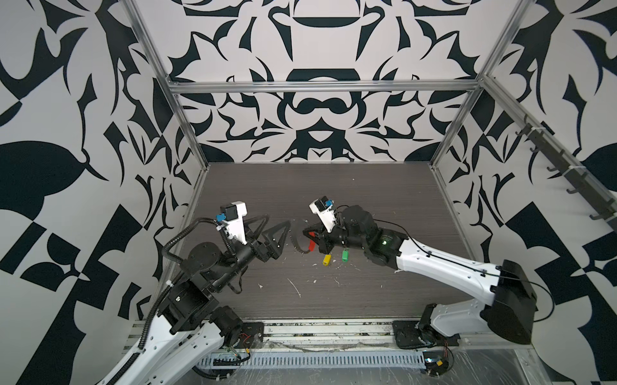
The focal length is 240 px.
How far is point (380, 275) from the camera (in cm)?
87.7
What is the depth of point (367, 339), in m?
0.744
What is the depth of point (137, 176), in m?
0.803
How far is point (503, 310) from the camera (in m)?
0.409
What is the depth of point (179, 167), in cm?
106.5
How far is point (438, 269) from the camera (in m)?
0.487
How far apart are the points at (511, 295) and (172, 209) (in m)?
1.095
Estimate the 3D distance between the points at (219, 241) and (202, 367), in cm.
48.7
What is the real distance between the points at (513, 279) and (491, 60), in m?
0.809
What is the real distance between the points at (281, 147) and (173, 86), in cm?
50.5
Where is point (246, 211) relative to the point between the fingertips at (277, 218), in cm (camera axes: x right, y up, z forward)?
-5.8, 2.5, -7.9
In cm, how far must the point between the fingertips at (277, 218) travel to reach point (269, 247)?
10.5
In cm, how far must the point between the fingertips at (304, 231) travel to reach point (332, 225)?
11.1
